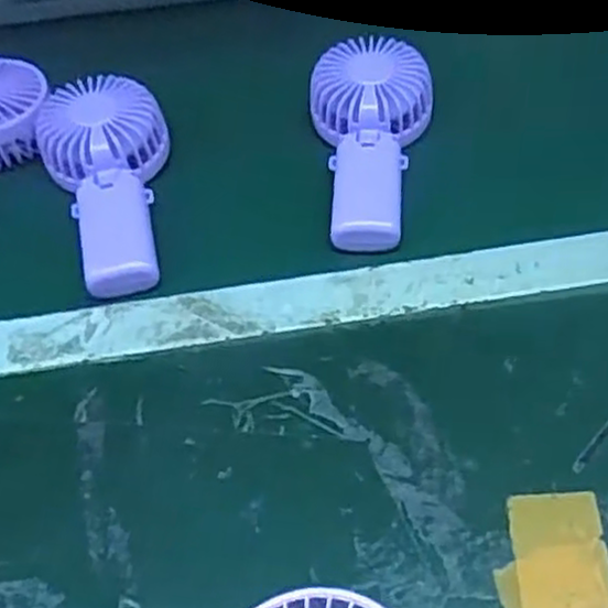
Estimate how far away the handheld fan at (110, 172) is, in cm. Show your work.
Endpoints: (82, 78), (153, 287)
Real size: about 14.7 cm
Size in pixels = sqrt((153 - 82)^2 + (287 - 78)^2) = 221 px
Focal length: about 820 px
Distance from the camera = focal length * real size / size in pixels = 820 * 14.7 / 221 = 54.5 cm
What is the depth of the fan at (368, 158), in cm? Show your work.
Endpoints: (371, 35), (371, 252)
Real size: about 14.7 cm
Size in pixels = 252 - 35 = 217 px
Distance from the camera = focal length * real size / size in pixels = 820 * 14.7 / 217 = 55.5 cm
